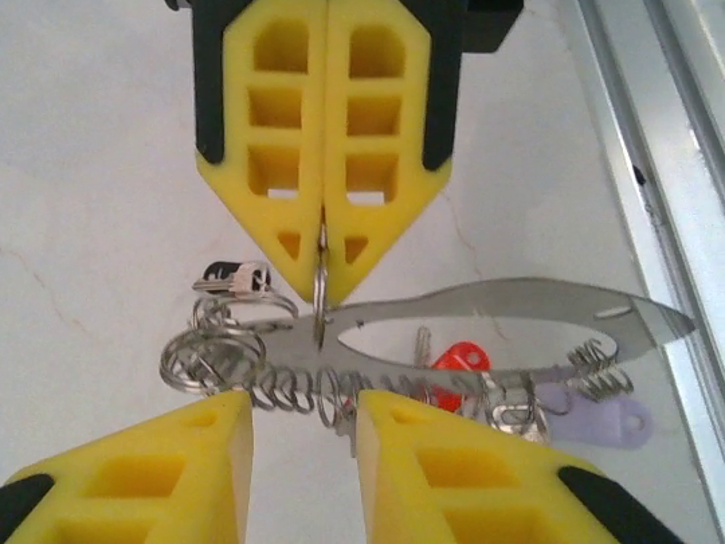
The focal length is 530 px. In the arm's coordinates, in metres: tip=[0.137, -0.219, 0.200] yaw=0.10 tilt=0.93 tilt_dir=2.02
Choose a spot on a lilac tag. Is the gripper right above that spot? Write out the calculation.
Lilac tag: at (619, 422)
Where the gripper would land: (473, 434)
Gap right in the picture ≈ 0.063 m
Gap up in the picture ≈ 0.004 m
Picture right, in the arm's axes = (cos(yaw), sin(yaw)) = (cos(0.10), sin(0.10)) = (0.995, 0.100)
Picture up, in the arm's axes = (-sin(yaw), cos(yaw)) = (-0.100, 0.995)
Move = gap right * picture right + gap up * picture up = 0.063 * (0.995, 0.100) + 0.004 * (-0.100, 0.995) = (0.062, 0.010) m
Target = tip + move = (0.137, -0.219) + (0.062, 0.010) = (0.199, -0.209) m
Length of the move = sqrt(0.062^2 + 0.010^2) = 0.063 m
Lined up (within 0.02 m)? 0.063 >= 0.02, so no
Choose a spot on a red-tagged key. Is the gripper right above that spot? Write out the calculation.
Red-tagged key: at (466, 356)
Where the gripper would land: (473, 434)
Gap right in the picture ≈ 0.002 m
Gap up in the picture ≈ 0.036 m
Picture right, in the arm's axes = (cos(yaw), sin(yaw)) = (cos(0.10), sin(0.10)) = (0.995, 0.100)
Picture up, in the arm's axes = (-sin(yaw), cos(yaw)) = (-0.100, 0.995)
Move = gap right * picture right + gap up * picture up = 0.002 * (0.995, 0.100) + 0.036 * (-0.100, 0.995) = (-0.002, 0.036) m
Target = tip + move = (0.137, -0.219) + (-0.002, 0.036) = (0.135, -0.183) m
Length of the move = sqrt((-0.002)^2 + 0.036^2) = 0.036 m
Lined up (within 0.02 m)? 0.036 >= 0.02, so no
